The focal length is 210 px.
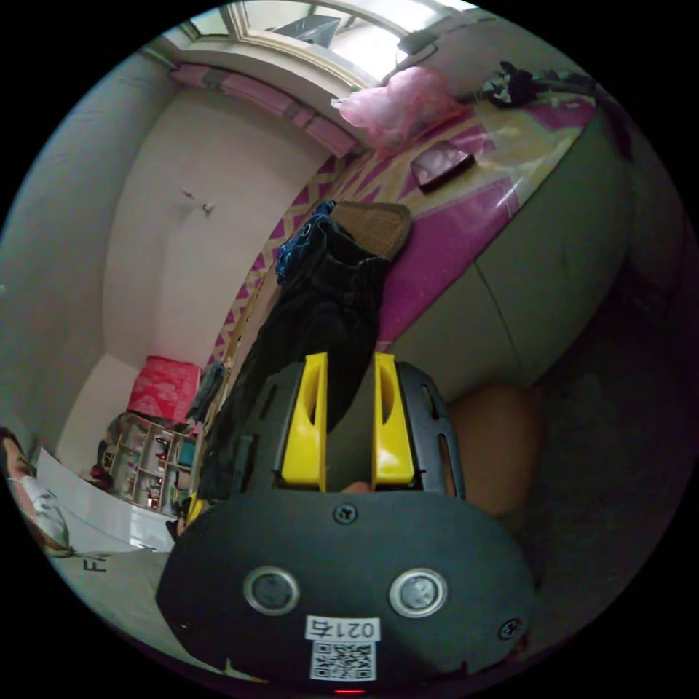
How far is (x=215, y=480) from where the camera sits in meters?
0.595

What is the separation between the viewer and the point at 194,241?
1763 millimetres

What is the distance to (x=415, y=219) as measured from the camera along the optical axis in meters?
0.255

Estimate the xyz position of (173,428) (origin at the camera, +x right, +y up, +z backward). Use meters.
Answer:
(-2.724, -1.073, -2.360)

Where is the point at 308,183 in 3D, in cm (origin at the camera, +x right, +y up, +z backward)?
(-45.8, 177.6, -166.3)

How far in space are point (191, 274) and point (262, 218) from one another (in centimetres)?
113.8

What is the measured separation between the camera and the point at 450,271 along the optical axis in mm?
186

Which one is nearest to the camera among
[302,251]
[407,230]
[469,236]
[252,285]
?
[469,236]

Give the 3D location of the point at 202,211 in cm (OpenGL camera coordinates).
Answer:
(-164.0, 158.0, -157.1)

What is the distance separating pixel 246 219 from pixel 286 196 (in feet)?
1.626

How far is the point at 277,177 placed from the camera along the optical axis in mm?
1561

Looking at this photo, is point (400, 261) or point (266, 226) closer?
point (400, 261)

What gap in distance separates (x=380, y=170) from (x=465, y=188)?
1.806ft

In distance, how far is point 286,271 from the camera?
66.6 cm

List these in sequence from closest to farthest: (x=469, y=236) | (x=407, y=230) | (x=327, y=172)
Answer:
1. (x=469, y=236)
2. (x=407, y=230)
3. (x=327, y=172)

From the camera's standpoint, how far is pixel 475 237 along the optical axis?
16.7 cm

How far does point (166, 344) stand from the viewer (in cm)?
251.0

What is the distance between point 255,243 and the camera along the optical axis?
198.7 cm

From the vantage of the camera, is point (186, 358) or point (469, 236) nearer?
point (469, 236)

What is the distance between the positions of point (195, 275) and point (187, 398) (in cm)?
180.7

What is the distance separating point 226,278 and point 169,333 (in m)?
1.397

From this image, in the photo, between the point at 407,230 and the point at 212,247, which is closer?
the point at 407,230

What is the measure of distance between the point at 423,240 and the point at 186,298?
308.0 centimetres
